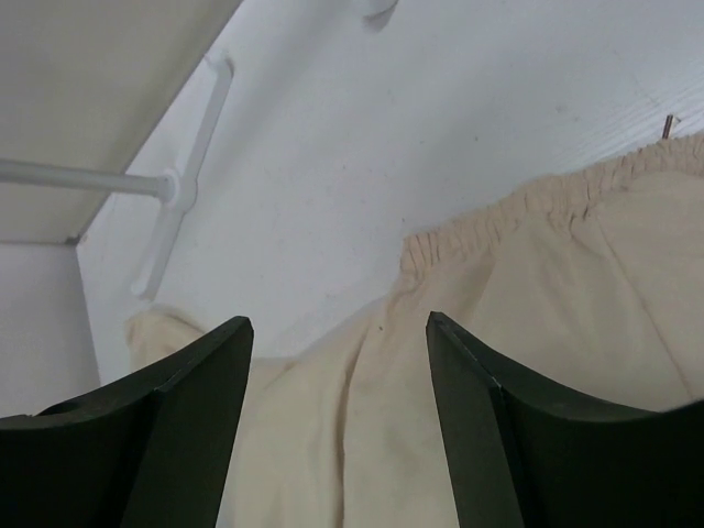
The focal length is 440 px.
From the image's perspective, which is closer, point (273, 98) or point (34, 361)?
point (273, 98)

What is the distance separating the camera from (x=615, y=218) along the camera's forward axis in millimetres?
264

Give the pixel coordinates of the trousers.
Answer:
(528, 330)

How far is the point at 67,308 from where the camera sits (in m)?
0.893

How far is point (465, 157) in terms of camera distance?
33.0 centimetres

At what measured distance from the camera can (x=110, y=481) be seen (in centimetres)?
6.4

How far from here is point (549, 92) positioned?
0.291 m

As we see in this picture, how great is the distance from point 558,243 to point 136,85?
0.594 m

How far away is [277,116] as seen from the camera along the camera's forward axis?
0.468 meters

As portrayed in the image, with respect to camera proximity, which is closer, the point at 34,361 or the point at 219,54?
the point at 219,54

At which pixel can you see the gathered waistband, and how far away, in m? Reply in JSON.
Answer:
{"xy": [550, 198], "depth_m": 0.290}

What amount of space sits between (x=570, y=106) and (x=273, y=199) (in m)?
0.300

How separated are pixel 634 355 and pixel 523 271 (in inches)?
3.24

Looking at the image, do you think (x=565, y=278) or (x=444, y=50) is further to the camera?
(x=444, y=50)

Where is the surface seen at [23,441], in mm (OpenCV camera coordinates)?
(-37, 19, 48)

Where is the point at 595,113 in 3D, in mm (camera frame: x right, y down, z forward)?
(153, -97, 273)

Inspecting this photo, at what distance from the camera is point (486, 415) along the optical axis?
8.3cm

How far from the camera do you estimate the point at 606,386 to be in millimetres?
251

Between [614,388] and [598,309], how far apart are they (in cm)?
4.6
